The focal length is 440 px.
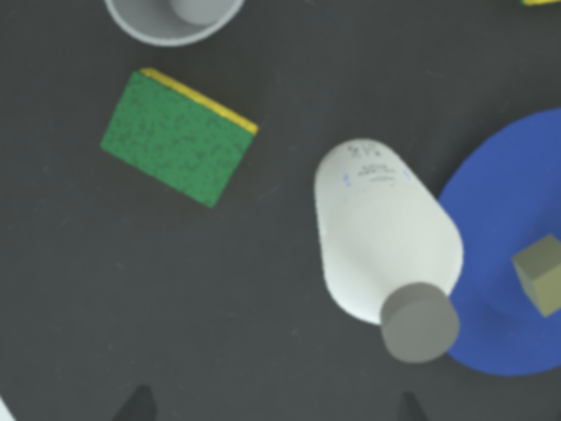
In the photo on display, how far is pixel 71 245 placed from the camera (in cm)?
35.3

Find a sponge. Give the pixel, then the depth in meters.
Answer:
(178,135), 0.287 meters

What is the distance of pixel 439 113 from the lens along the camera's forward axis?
30.5 centimetres

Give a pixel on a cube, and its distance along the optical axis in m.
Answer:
[548,274], 0.297 m

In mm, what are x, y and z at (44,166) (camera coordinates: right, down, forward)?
(-193, -41, 329)

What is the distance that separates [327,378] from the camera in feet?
1.298

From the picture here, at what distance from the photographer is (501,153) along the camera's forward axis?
0.295 metres

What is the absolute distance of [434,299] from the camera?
0.152 meters

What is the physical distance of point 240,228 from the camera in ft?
1.128

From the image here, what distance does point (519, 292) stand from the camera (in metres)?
0.351

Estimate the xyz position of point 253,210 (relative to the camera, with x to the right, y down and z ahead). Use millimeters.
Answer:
(-20, 0, 338)

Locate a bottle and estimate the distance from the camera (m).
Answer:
(387, 249), 0.182 m

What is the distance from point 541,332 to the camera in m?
0.360
